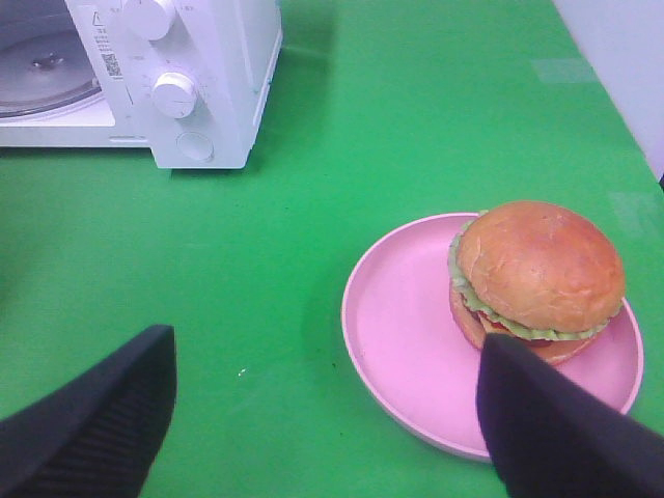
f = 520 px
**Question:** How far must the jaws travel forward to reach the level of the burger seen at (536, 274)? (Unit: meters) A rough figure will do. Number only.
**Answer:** 0.19

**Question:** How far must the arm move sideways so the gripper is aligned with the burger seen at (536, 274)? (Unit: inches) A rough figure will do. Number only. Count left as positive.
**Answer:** -5

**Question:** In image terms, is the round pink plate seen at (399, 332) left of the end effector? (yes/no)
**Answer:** No

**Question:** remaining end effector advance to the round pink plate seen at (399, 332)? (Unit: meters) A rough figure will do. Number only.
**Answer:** 0.24

